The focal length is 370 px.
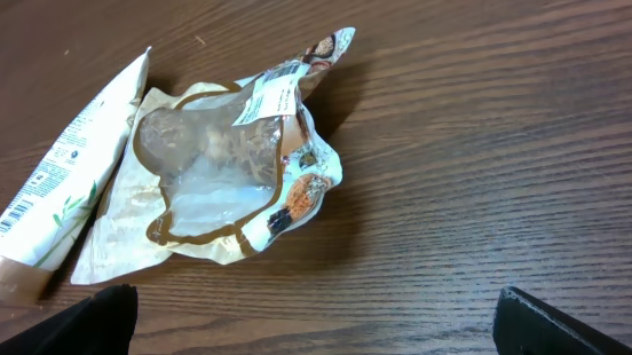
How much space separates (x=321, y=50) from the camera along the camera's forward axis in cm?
20.7

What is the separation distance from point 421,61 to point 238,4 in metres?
0.202

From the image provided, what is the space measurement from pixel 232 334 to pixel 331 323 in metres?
0.057

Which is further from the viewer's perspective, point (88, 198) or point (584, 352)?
point (88, 198)

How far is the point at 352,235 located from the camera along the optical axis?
7.62 inches

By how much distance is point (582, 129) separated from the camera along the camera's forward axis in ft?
0.550

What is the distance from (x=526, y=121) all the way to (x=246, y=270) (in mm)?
165

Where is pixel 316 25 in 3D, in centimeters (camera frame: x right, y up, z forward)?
(0.0, 11.5, 27.8)

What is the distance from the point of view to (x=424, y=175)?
0.624ft

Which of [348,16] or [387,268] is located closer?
[387,268]

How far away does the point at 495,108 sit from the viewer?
189 millimetres

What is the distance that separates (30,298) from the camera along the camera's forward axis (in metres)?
0.247

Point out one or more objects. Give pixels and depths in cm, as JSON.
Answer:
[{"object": "white bronze-capped tube", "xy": [64, 183], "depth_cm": 27.1}, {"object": "brown wooden table", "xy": [499, 137], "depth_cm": 18.2}]

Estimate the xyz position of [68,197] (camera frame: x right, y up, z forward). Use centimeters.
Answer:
(-17.9, -1.4, 26.4)

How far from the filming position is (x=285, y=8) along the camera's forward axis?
30.6 centimetres

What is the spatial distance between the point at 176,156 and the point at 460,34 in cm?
18.9

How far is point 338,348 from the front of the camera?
172 mm

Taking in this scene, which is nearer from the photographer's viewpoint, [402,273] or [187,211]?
[402,273]
